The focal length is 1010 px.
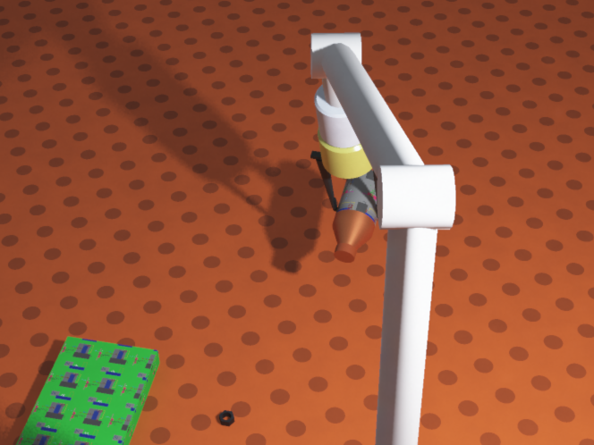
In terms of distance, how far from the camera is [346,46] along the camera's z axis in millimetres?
1157

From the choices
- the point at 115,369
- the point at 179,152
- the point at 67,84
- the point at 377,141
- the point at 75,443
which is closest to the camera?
the point at 377,141

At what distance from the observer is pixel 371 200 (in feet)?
4.702

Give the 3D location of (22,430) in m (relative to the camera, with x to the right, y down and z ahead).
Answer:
(-0.384, 0.291, 1.401)

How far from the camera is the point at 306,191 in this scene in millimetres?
1785

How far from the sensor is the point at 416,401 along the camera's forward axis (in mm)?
935

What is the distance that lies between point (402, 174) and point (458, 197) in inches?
38.73

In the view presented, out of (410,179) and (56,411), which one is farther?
(56,411)

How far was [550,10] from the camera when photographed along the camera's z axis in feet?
7.366

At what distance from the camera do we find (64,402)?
55.15 inches

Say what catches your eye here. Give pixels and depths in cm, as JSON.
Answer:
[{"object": "bottle", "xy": [355, 216], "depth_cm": 141.2}]

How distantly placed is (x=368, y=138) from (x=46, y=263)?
2.893ft

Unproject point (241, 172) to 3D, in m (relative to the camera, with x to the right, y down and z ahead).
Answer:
(-0.100, -0.092, 1.825)

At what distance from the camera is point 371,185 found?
1444mm

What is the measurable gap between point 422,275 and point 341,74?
0.307 m

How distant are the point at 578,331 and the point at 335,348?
37.0 centimetres

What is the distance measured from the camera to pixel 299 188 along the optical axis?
1.790 m

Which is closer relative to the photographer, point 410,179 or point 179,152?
point 410,179
